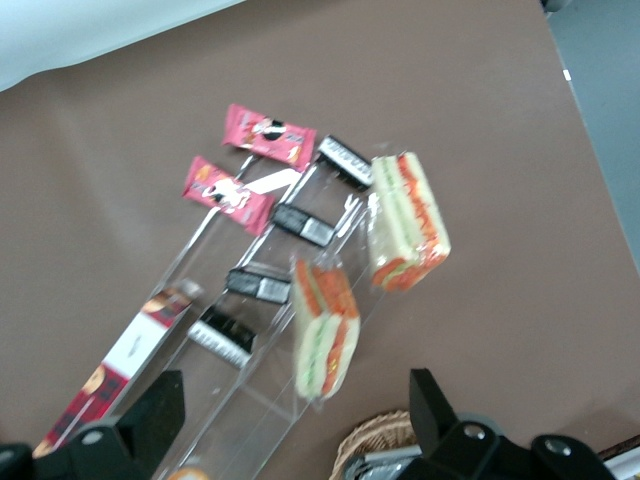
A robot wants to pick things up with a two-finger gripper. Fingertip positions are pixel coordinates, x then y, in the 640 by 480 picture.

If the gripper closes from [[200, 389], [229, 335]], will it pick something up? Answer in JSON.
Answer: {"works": false, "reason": "finger_hits_object"}

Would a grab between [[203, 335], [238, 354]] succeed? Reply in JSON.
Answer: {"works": false, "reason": "too_narrow"}

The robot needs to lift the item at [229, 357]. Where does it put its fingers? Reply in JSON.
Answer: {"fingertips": [[207, 354], [240, 312]]}

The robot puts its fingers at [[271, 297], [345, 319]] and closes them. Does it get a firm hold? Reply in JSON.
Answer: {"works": false, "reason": "finger_hits_object"}

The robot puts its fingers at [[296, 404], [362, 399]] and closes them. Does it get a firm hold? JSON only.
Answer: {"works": false, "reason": "slips"}

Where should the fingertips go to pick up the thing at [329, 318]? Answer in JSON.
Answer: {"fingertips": [[292, 341], [363, 339]]}

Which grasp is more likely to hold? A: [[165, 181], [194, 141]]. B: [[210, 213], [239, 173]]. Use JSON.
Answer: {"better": "B", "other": "misses"}

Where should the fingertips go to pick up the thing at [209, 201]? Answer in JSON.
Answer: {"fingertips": [[219, 218], [242, 175]]}

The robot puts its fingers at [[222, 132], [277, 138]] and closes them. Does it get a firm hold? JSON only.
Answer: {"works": false, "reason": "finger_hits_object"}

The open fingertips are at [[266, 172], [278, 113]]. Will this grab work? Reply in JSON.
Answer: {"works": true}

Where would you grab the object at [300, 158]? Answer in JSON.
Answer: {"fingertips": [[261, 165], [276, 118]]}

